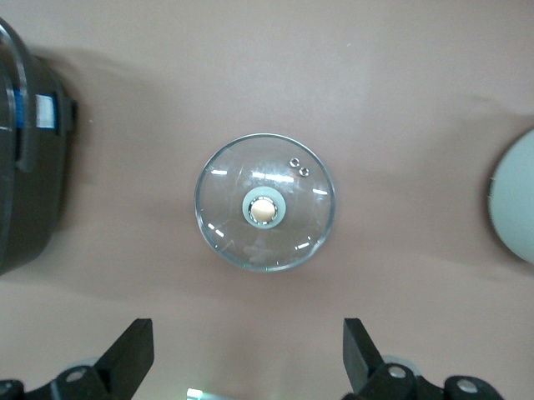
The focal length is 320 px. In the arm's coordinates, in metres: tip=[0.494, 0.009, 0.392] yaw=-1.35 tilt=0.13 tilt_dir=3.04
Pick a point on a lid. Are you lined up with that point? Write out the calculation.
Lid: at (265, 197)
Spot straight below the gripper: (272, 193)
Error right in the image ≈ -0.010 m
Error up in the image ≈ -0.004 m
Image right, in the arm's axes = (cos(yaw), sin(yaw)) = (cos(-1.35), sin(-1.35)) = (0.219, -0.976)
Image up, in the arm's axes = (-sin(yaw), cos(yaw)) = (0.976, 0.219)
Move = error right * image right + error up * image up = -0.010 * (0.219, -0.976) + (-0.004) * (0.976, 0.219) = (-0.006, 0.009) m
Goal = tip + move = (0.494, 0.009) + (-0.006, 0.009) = (0.488, 0.018) m
Distance to move = sqrt((-0.006)^2 + 0.009^2) = 0.011 m
Lined up (within 0.02 m)? 0.011 < 0.02, so yes
